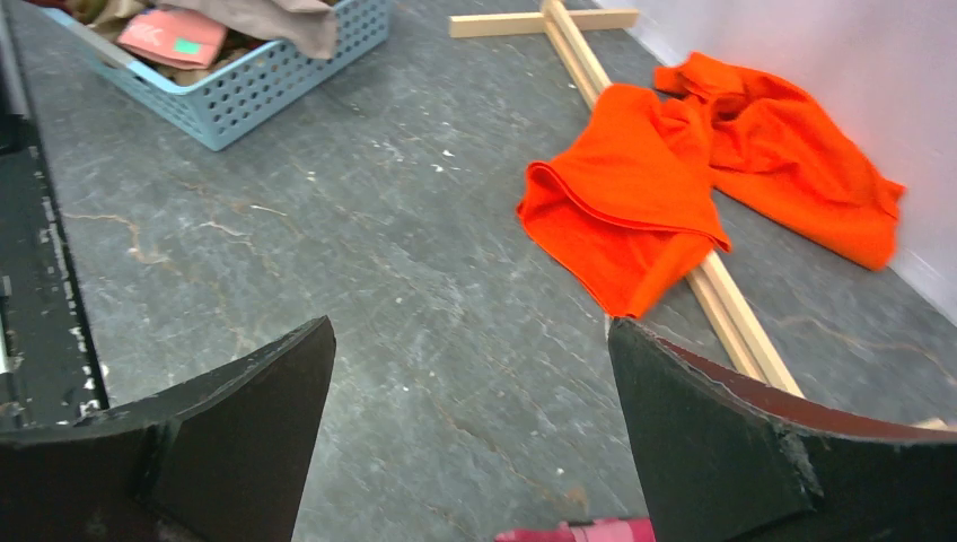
Tool tip moves 0.2 meters along its heading. Still short of the blue basket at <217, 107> afterwards? yes
Is the orange garment at <616, 208> less than 0.2 meters from where the fingers end? no
Which way is the blue basket from the gripper, left or right? left
